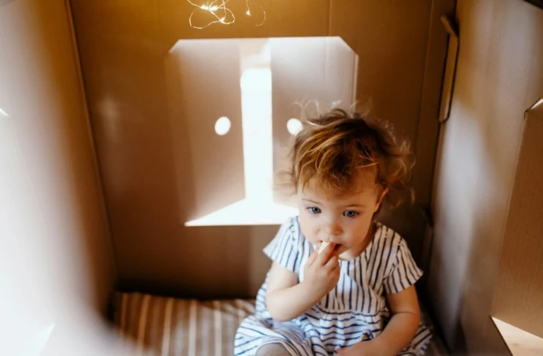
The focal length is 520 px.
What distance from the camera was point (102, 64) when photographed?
93 cm

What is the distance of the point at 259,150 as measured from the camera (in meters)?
1.06

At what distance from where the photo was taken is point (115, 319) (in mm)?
1038

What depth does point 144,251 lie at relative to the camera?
3.61 ft

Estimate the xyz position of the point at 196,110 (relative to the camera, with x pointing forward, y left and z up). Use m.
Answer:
(0.99, 0.14, 0.13)

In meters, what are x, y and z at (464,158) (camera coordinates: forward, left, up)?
(0.90, -0.33, 0.03)

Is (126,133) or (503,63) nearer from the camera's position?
(503,63)

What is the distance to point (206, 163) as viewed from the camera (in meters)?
1.03

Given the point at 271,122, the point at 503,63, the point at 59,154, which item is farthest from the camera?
the point at 271,122

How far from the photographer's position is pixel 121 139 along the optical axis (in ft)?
3.26

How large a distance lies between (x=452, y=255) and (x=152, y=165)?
1.95 feet

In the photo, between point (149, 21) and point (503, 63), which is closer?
point (503, 63)

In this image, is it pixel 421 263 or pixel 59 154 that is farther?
pixel 421 263

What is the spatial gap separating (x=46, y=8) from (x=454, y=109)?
0.71 metres

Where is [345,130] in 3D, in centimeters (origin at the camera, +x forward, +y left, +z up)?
(81, -11, 7)

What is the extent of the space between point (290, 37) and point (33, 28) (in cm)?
41

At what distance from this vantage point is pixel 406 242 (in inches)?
40.0

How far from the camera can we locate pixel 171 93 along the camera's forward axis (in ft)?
3.16

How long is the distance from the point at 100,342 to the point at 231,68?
58cm

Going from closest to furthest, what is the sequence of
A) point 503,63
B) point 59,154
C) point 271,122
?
point 503,63
point 59,154
point 271,122

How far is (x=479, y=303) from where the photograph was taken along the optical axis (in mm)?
837

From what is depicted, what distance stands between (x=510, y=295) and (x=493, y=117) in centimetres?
27

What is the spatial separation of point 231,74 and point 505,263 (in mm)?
568
